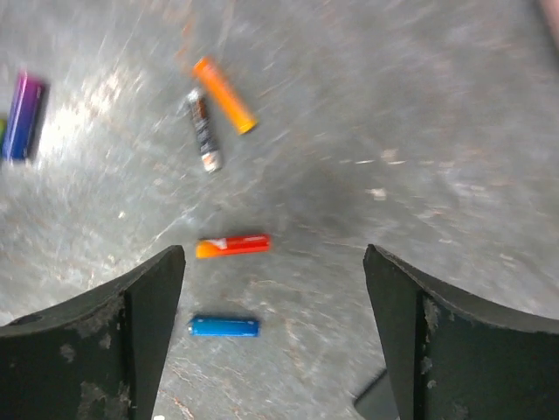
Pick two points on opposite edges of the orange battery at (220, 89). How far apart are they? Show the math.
Actual span ≈ 4.3 cm
Endpoints: (198, 61), (251, 128)
Span in the image = √((251 − 198)² + (128 − 61)²) = 85 px
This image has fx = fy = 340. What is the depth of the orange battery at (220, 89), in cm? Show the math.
Distance = focal length × actual span / span in the image = 340 × 4.3 / 85 = 17.2 cm
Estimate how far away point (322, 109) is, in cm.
20.2
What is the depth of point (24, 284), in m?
0.188
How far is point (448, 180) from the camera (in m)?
0.228
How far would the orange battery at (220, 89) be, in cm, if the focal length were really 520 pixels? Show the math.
Distance = focal length × actual span / span in the image = 520 × 4.3 / 85 = 26.3 cm
